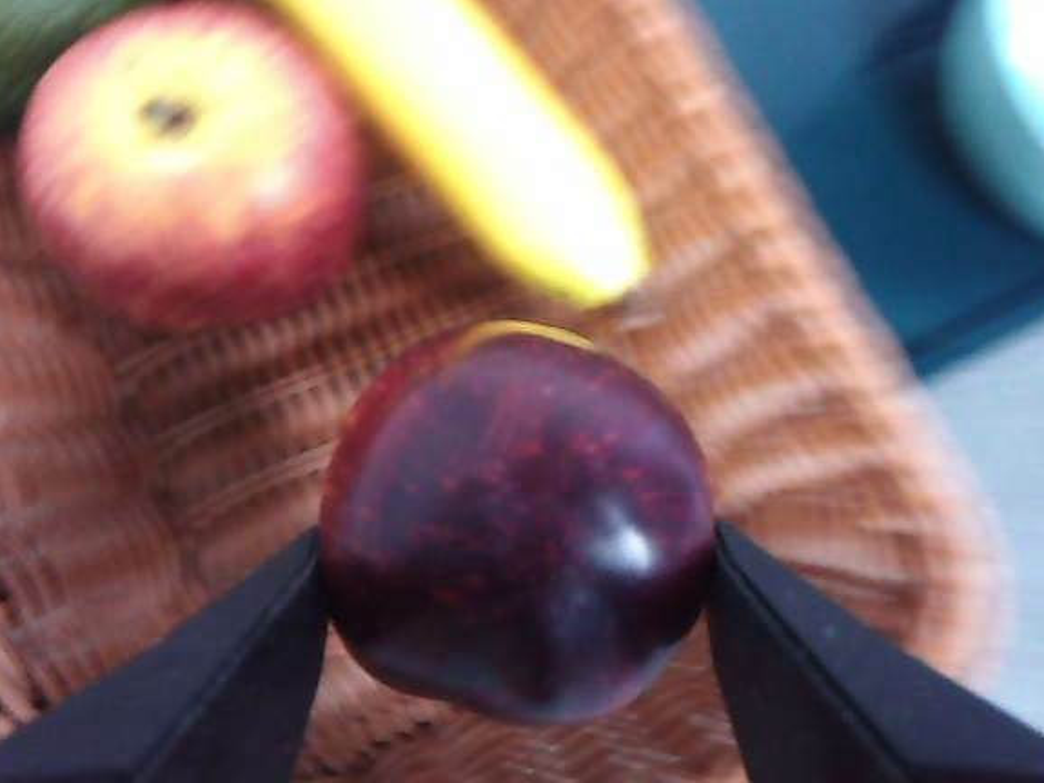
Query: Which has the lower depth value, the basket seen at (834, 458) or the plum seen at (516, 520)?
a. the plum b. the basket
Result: a
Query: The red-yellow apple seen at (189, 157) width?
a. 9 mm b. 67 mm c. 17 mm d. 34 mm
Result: b
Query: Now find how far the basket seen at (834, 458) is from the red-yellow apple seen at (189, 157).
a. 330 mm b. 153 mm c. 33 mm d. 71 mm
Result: b
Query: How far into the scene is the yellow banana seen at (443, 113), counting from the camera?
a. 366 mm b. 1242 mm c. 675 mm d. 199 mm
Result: d
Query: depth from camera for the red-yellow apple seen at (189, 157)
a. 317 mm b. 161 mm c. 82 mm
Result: b
